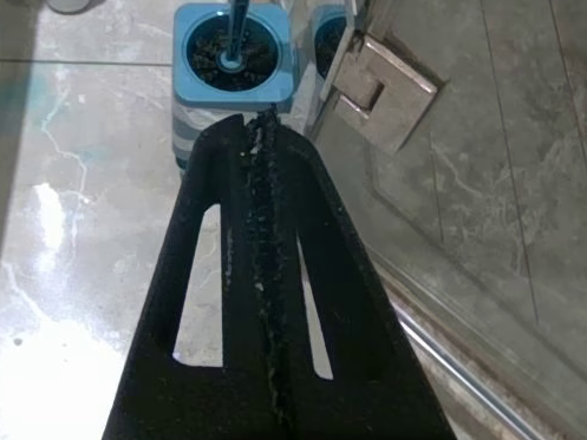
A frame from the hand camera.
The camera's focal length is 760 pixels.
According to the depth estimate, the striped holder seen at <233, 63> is 0.619 metres from the camera.
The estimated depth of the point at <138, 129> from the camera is 0.760 metres.
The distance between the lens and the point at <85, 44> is 0.784 metres.
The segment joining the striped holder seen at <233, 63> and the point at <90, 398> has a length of 0.318 metres.
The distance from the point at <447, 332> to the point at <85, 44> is 0.462 metres.
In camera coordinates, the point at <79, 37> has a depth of 0.786 metres.
